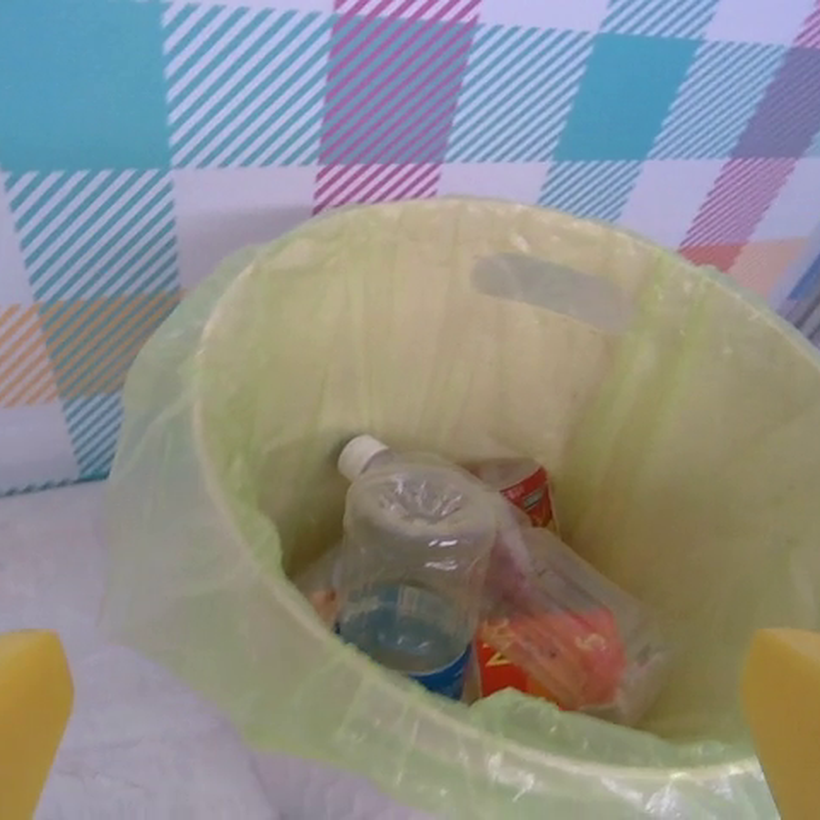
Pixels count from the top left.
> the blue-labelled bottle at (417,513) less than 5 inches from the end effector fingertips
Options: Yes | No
No
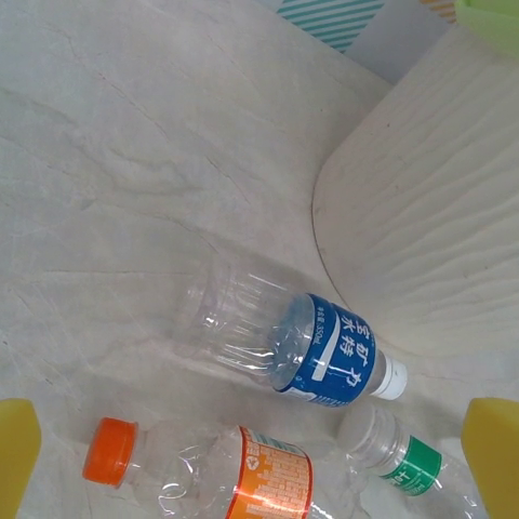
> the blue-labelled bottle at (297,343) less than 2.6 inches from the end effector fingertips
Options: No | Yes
No
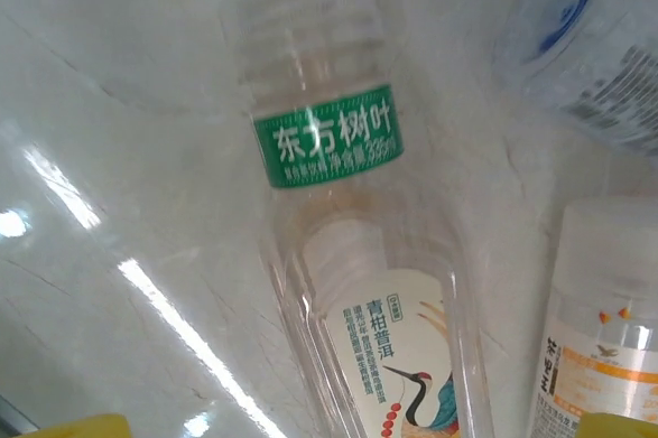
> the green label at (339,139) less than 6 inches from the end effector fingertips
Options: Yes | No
Yes
